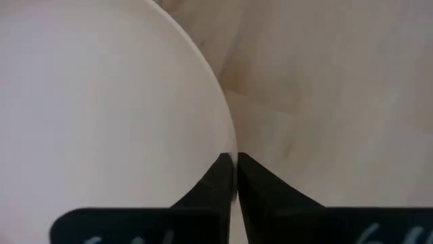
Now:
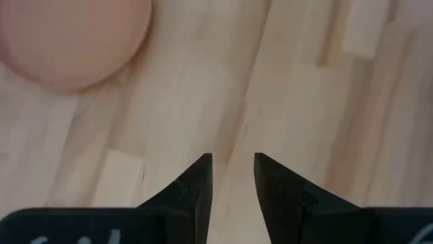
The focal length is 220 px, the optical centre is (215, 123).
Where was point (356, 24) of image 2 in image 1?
out of view
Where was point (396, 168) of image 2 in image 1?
out of view
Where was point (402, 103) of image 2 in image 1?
out of view
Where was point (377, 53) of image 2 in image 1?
out of view
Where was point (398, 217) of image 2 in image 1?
on the gripper
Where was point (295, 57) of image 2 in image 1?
out of view
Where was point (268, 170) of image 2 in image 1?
on the gripper
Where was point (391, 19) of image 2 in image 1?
out of view
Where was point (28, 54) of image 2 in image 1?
out of view
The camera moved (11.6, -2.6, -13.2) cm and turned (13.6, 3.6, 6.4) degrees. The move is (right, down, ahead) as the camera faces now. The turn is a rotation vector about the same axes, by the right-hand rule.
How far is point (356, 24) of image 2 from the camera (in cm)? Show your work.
Match in image 1: out of view, so can't triangulate
Depth ≈ 26.1 cm
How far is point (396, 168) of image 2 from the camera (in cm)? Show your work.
Match in image 1: out of view, so can't triangulate
Depth ≈ 25.1 cm
